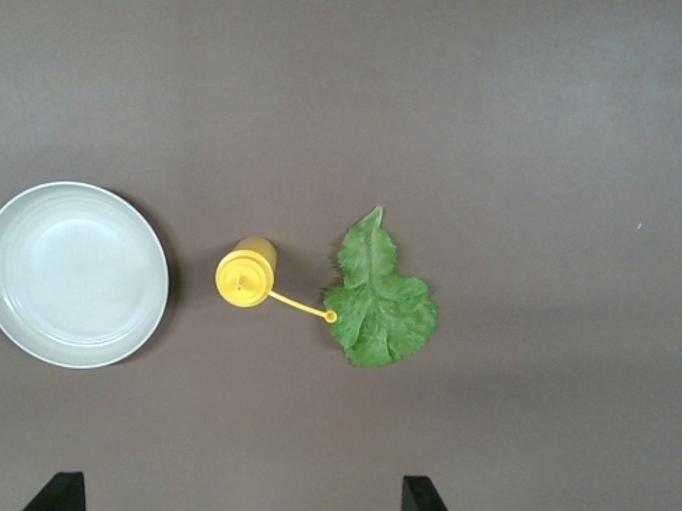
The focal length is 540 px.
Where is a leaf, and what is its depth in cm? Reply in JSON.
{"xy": [385, 307], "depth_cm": 57.3}
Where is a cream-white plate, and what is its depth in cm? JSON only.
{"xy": [74, 275], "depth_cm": 58.1}
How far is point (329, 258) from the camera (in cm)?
58.1
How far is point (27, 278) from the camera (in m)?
0.58
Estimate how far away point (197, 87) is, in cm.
54.6
